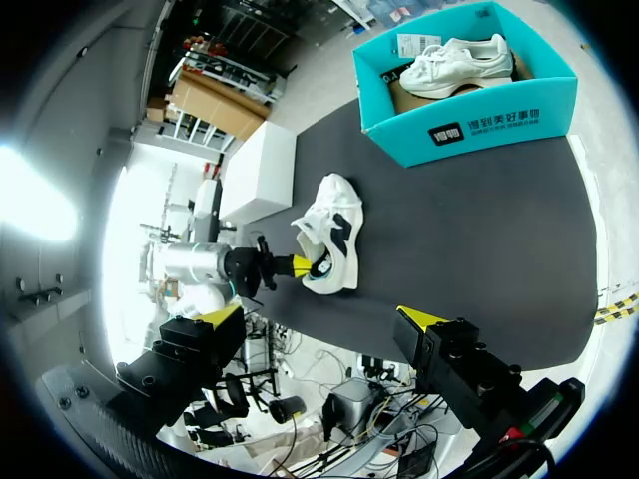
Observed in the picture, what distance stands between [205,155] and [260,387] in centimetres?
491.6

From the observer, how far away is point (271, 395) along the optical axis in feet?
6.202

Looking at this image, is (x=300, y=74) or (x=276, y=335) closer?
(x=276, y=335)

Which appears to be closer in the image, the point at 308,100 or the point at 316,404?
the point at 316,404

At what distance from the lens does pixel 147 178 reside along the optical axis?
337.4 cm

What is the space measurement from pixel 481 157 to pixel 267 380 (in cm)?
249.9

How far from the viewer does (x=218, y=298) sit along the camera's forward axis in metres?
0.448

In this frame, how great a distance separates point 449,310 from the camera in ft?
1.020

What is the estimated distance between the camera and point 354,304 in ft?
1.529

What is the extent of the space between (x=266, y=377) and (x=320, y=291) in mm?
2173

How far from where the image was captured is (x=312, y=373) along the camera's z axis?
152.5 cm

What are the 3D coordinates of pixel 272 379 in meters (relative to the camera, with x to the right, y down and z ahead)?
(-0.516, 1.520, 1.812)

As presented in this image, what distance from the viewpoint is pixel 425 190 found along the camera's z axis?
379mm

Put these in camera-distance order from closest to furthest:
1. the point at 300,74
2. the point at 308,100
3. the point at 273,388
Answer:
1. the point at 273,388
2. the point at 308,100
3. the point at 300,74

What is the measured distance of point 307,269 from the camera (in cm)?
43.9

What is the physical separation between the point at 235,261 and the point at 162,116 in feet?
16.502

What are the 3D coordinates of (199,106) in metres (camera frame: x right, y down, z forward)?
(-2.024, -2.150, 2.597)

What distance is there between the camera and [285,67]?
10.007 feet

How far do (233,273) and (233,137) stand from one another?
4699 millimetres

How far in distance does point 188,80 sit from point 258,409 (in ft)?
15.779

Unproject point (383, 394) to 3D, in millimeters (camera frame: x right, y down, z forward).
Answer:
(353, 894, 901)

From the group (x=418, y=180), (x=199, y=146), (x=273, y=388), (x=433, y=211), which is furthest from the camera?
(x=199, y=146)

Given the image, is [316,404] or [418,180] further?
[316,404]
